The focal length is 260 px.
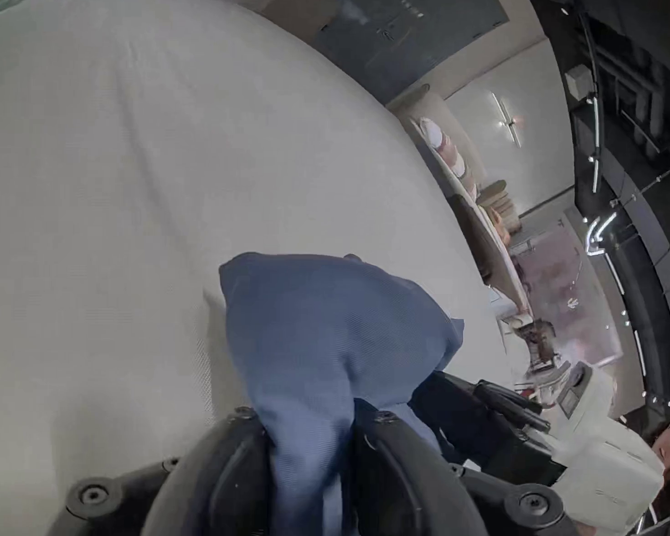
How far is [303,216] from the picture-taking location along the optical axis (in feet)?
0.749

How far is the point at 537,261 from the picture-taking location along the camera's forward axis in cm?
586.1

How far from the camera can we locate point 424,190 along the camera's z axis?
69.6 cm

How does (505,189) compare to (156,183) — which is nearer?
(156,183)

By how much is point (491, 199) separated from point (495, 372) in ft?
14.642

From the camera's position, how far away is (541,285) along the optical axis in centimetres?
583.6

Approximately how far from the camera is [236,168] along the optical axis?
194 millimetres

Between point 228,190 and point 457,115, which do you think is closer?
point 228,190

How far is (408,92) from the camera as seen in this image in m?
2.513

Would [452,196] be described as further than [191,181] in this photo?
Yes

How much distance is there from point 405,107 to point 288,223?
3.073 metres

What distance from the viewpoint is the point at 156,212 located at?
0.421 ft

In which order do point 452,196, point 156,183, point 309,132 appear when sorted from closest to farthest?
1. point 156,183
2. point 309,132
3. point 452,196

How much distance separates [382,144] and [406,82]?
8.625ft

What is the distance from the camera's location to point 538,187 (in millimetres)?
3986

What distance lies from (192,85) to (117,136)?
0.127 meters

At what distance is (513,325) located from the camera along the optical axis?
4.350m

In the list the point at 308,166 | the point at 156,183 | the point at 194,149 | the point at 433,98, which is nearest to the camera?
the point at 156,183

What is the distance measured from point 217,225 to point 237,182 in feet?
0.165

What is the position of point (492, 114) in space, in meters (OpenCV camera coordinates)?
(2.119, -2.109, 2.699)

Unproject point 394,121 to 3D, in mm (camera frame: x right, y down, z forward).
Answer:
(287, -706, 1103)

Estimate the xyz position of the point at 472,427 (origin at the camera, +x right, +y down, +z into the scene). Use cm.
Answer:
(9.6, 10.6, 13.8)

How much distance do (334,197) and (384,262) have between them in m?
0.094
